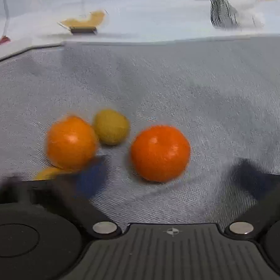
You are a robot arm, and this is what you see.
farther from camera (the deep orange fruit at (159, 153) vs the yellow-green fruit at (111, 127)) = yellow-green fruit
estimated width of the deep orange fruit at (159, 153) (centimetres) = 4
